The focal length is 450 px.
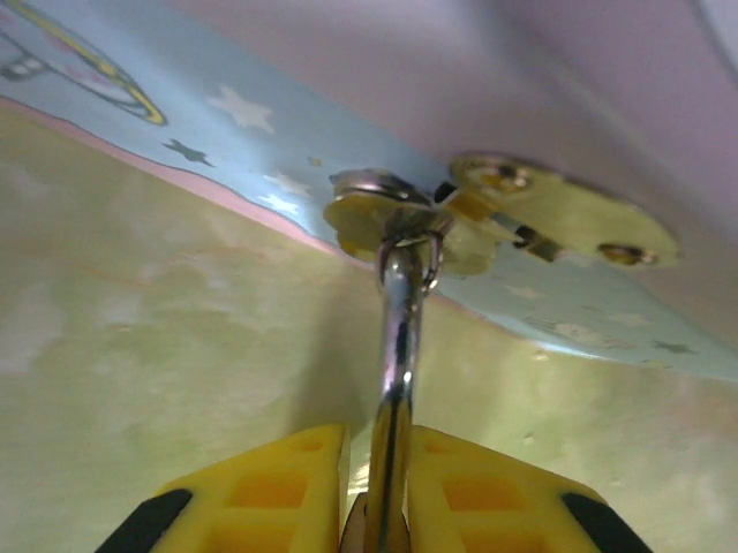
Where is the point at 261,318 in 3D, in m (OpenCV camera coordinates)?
(-0.021, 0.008, 0.089)

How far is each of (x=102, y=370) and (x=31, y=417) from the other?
0.012 metres

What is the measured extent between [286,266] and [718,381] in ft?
0.578

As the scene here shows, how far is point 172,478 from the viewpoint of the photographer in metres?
0.082

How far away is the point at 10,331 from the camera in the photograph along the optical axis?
7.1cm

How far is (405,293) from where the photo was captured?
6.4 centimetres

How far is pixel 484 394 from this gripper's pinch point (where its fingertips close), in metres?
0.036

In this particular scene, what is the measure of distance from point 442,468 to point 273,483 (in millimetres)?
26

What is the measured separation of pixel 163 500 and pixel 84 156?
5.6 centimetres

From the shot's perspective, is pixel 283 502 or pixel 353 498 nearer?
pixel 283 502

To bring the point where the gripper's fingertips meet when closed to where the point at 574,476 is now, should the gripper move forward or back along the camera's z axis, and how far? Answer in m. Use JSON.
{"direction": "forward", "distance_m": 0.038}

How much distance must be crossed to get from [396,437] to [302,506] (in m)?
0.016

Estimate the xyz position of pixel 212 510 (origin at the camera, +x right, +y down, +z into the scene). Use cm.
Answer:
(-2.1, 3.1, 5.9)

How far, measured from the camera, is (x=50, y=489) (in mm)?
73

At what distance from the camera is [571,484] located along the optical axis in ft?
0.215

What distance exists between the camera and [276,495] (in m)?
0.071

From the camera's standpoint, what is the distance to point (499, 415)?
119mm

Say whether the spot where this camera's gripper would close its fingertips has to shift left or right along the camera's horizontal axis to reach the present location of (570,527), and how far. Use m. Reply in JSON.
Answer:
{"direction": "right", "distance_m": 0.024}

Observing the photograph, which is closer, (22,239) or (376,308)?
(22,239)

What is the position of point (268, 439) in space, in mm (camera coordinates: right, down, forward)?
(-20, 33, 90)

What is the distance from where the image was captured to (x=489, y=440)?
118 millimetres

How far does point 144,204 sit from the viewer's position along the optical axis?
7.9cm

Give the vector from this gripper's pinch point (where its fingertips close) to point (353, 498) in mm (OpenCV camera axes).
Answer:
(-5, 19, 4)

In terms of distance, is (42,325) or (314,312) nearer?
(42,325)
